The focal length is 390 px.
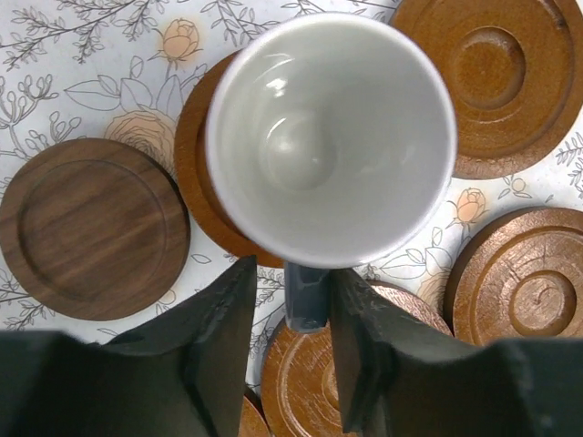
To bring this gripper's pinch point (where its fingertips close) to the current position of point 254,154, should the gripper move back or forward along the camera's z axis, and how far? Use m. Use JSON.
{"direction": "back", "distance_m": 0.018}

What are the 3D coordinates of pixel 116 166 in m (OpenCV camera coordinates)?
(-0.084, -0.025, 0.187)

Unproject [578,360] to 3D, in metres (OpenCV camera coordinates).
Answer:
(0.024, 0.012, 0.032)

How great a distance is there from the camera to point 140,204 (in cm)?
19.0

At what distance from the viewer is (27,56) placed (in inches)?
7.28

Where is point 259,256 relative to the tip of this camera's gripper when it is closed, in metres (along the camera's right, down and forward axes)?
(-0.016, -0.001, 0.046)

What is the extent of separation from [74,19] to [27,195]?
0.281 ft

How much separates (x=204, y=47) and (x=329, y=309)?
0.139m

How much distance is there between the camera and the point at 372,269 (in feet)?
0.690

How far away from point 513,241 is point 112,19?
0.756 feet

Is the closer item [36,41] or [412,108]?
[412,108]

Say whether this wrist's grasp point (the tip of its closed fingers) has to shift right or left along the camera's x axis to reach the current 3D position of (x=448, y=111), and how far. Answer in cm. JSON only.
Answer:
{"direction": "right", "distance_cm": 4.1}

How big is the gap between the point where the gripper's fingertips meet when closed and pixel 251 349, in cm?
8.1

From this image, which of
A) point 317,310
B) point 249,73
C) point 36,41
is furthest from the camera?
point 36,41

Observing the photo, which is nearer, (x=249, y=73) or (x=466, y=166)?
(x=249, y=73)

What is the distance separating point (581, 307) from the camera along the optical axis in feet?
0.707

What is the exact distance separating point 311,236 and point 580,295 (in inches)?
7.43

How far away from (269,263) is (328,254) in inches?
3.68

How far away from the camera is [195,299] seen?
0.331 feet

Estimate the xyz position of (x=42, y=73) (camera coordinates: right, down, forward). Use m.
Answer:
(-0.118, -0.069, 0.186)

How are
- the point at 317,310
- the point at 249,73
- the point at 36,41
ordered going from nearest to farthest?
1. the point at 249,73
2. the point at 317,310
3. the point at 36,41

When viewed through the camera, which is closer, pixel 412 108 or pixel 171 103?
pixel 412 108

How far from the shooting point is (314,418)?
209 millimetres

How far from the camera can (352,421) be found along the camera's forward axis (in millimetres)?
93

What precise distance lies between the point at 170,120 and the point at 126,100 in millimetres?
23

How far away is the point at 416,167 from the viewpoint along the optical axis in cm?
11.1

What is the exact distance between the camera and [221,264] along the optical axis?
20.3cm
